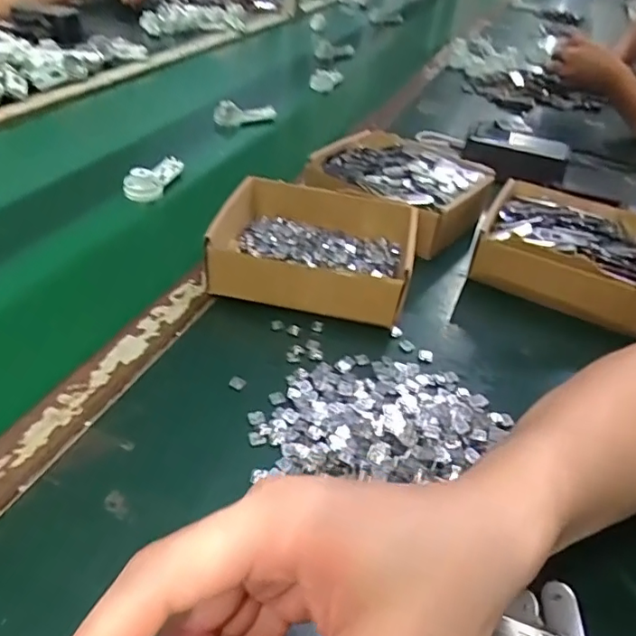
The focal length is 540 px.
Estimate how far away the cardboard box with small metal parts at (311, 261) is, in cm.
48.8
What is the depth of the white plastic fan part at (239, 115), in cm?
79.9
